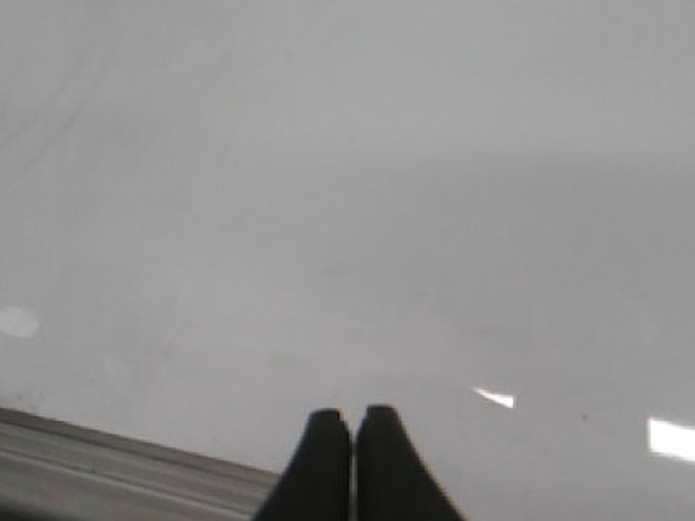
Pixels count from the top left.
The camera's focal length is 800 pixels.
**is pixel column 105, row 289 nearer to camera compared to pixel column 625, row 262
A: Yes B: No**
B

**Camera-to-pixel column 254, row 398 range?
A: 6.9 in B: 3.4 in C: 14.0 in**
A

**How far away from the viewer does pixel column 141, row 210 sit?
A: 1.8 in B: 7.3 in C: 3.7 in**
B

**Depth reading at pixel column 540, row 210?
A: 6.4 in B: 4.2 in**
A

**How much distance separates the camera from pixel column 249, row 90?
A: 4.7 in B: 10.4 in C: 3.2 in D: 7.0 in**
D

